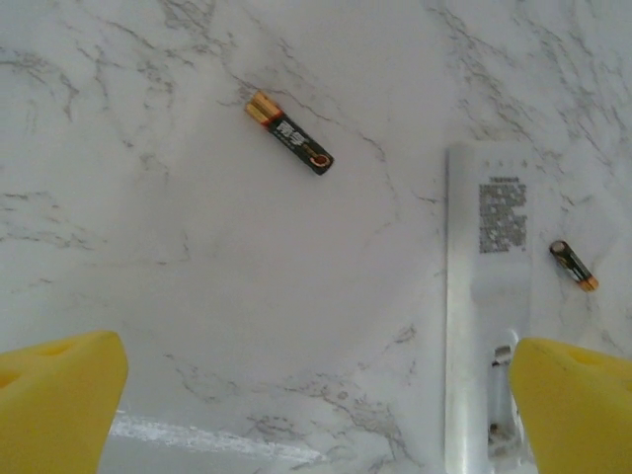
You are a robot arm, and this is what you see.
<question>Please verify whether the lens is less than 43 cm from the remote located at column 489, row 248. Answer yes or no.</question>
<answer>yes</answer>
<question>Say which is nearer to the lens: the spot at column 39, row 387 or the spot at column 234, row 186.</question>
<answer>the spot at column 39, row 387</answer>
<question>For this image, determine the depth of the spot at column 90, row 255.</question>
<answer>around 14.2 cm</answer>
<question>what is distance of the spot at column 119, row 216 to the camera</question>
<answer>around 14.5 cm</answer>
